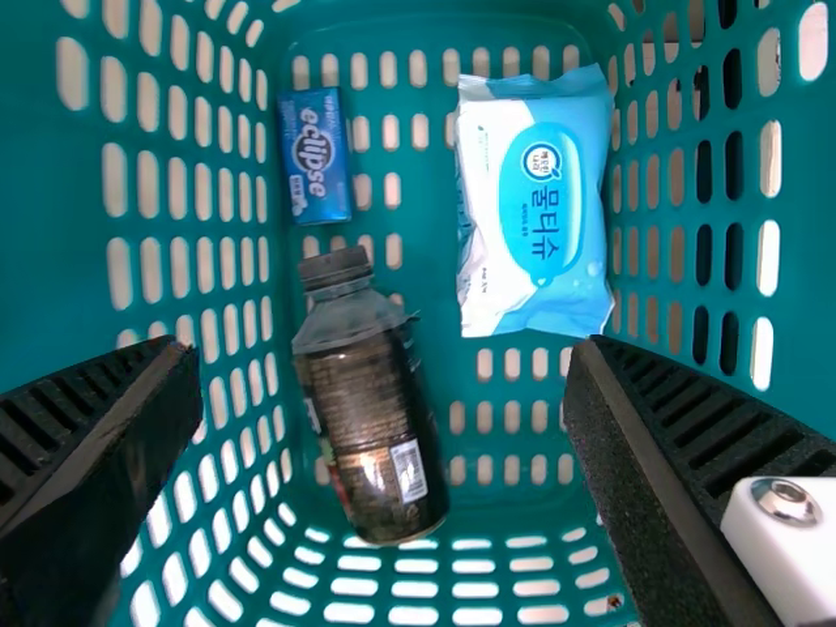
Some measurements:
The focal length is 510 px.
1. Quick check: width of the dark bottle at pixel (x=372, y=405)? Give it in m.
About 0.062 metres, judging by the image.
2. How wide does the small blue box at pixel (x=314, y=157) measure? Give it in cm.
I'd put it at 3.9 centimetres.
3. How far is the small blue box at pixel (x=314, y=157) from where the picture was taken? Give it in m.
That's 0.298 metres.
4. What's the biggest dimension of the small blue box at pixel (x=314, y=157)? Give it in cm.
Around 7.7 centimetres long.
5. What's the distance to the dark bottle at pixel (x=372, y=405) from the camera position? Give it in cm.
Around 26.9 centimetres.
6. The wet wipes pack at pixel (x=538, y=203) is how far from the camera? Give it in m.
That's 0.265 metres.
